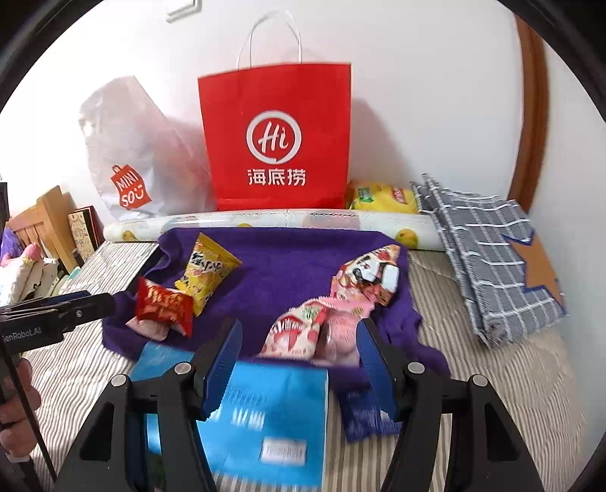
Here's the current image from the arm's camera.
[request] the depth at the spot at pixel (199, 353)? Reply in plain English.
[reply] In camera coordinates, the spot at pixel (199, 353) has a depth of 82 mm.
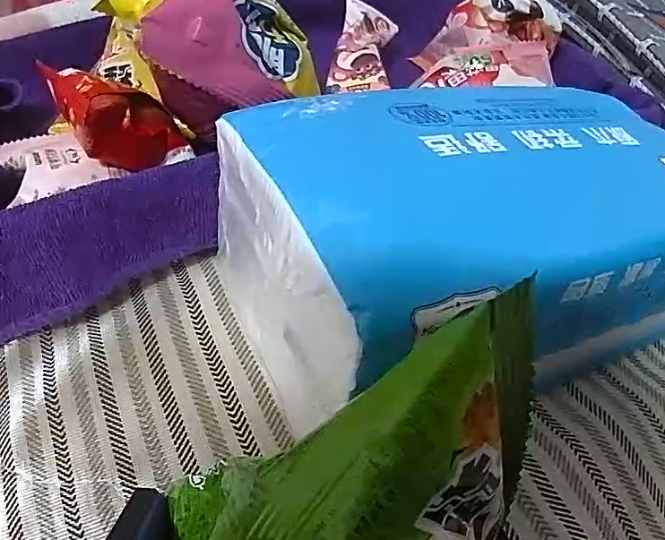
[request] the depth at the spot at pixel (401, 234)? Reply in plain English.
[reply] In camera coordinates, the spot at pixel (401, 234) has a depth of 102 mm.
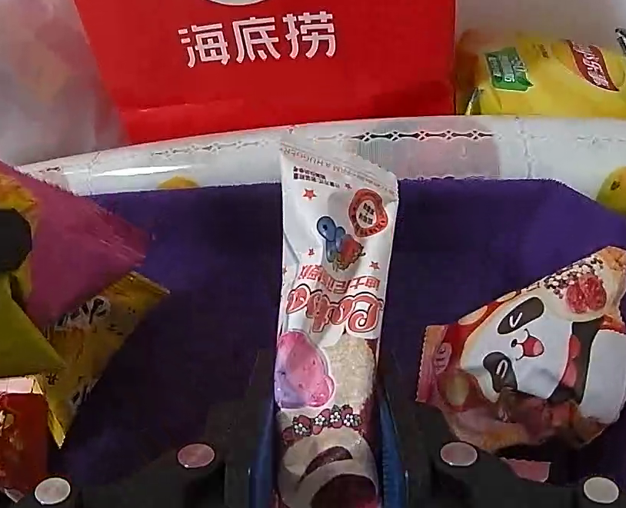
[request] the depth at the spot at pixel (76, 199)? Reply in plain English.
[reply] In camera coordinates, the spot at pixel (76, 199) has a depth of 165 mm.
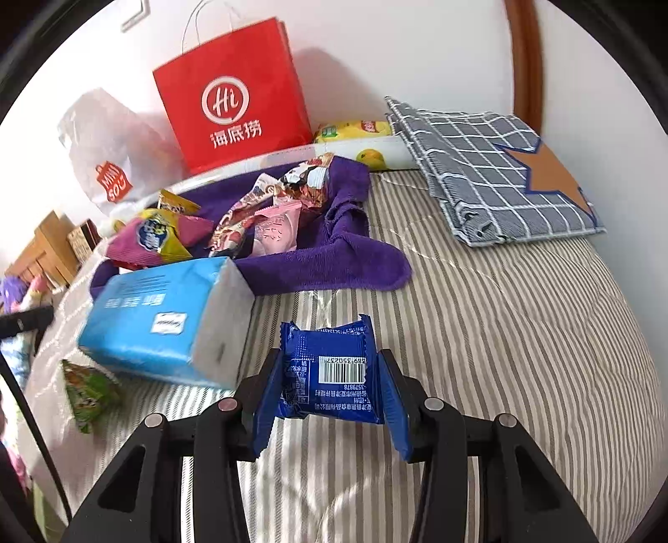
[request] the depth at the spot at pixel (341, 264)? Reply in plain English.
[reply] In camera coordinates, the spot at pixel (341, 264) has a depth of 194 mm.
